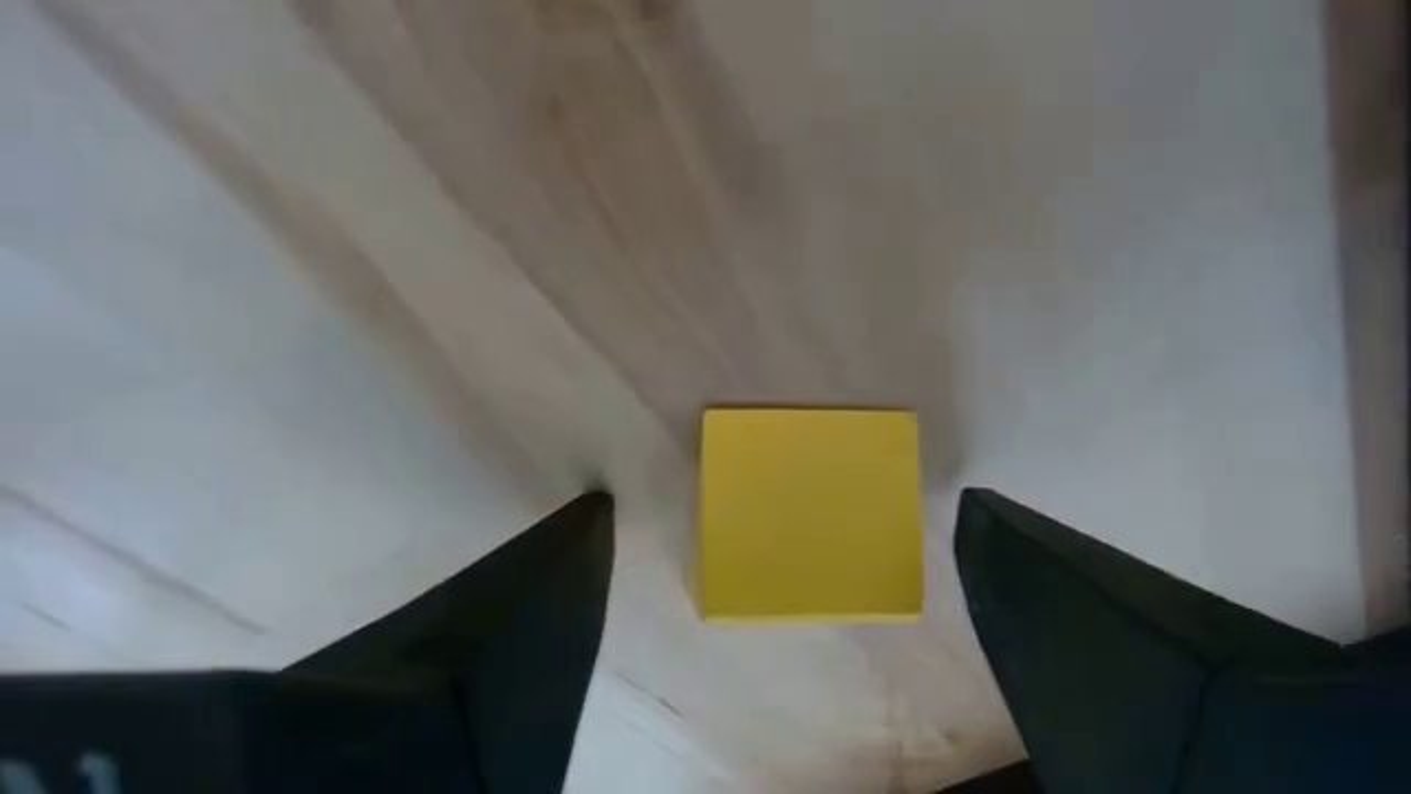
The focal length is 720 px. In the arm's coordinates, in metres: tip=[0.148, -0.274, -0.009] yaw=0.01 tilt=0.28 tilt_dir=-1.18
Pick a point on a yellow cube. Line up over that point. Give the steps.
Yellow cube: pixel (810, 512)
Where the gripper would land: (779, 522)
Error right in the picture ≈ 0.003 m
Error up in the picture ≈ 0.010 m
Picture right, in the arm's axes = (cos(yaw), sin(yaw)) = (cos(0.01), sin(0.01)) = (1.000, 0.010)
Picture up, in the arm's axes = (-sin(yaw), cos(yaw)) = (-0.010, 1.000)
Move = error right * picture right + error up * picture up = 0.003 * (1.000, 0.010) + 0.010 * (-0.010, 1.000) = (0.003, 0.010) m
Target = tip + move = (0.148, -0.274) + (0.003, 0.010) = (0.151, -0.264) m
Length of the move = sqrt(0.003^2 + 0.010^2) = 0.010 m
Lined up already (within 0.02 m)? 0.010 < 0.02, so yes
